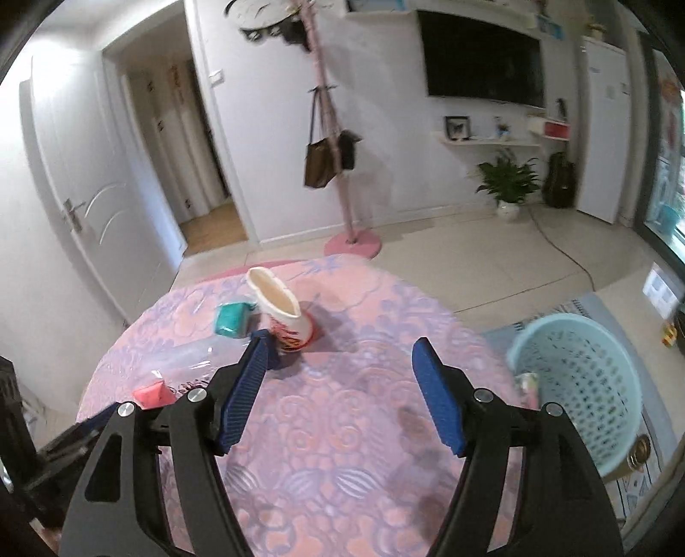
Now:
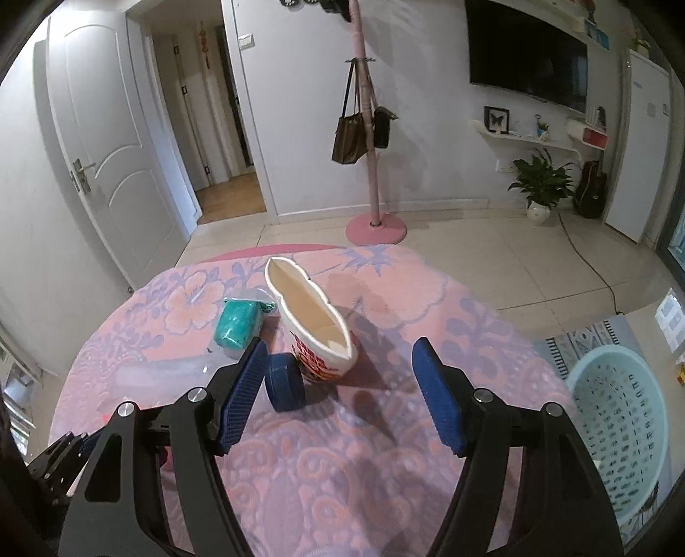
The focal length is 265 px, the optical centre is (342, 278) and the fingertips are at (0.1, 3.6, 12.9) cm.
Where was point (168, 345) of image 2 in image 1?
[179, 345]
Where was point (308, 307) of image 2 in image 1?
[280, 302]
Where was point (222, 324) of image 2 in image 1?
[220, 320]
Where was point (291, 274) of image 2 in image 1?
[267, 279]
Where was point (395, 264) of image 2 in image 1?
[344, 267]
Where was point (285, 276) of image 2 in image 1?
[262, 281]
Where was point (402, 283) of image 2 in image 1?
[348, 279]
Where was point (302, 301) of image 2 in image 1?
[276, 298]
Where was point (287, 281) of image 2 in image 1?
[264, 284]
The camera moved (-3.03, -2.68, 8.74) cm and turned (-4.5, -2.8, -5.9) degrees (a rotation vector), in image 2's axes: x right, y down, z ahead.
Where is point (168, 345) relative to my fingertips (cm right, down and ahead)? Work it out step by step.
In image 1: (179, 345)
Lens distortion: too large to triangulate
Depth ≈ 22.5 cm
Right of the camera ≈ -18.0 cm
Down from the camera ≈ 7.0 cm
Offset = (right, down, depth) − fingertips = (-18.0, 7.0, 22.5) − (0.1, 3.6, 12.9) = (-18.1, 3.4, 9.6) cm
Would closing now pinch that exact spot? no
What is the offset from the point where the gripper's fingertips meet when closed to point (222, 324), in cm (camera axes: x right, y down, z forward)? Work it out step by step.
In image 1: (220, 320)
Lens distortion: small
With the camera's turn undone = (220, 320) rotated by (4.5, 2.8, 5.9) degrees = (234, 287)
Disparity in y = 287 − 324 = -37 px
Pixels from centre = 287 − 278 = 9 px
Depth = (focal length × move down − pixels from centre × move ahead) ÷ disparity = (265 × (-2.68) − 9 × 8.74) ÷ (-37) = (-710.2 − 78.66) ÷ (-37) = -788.86 ÷ (-37) = 21.3 cm
Right of the camera ≈ -10.5 cm
Down from the camera ≈ 4.0 cm
Offset = (right, down, depth) − fingertips = (-10.5, 4.0, 21.3) − (0.1, 3.6, 12.9) = (-10.6, 0.4, 8.4) cm
Would closing now pinch that exact spot? no
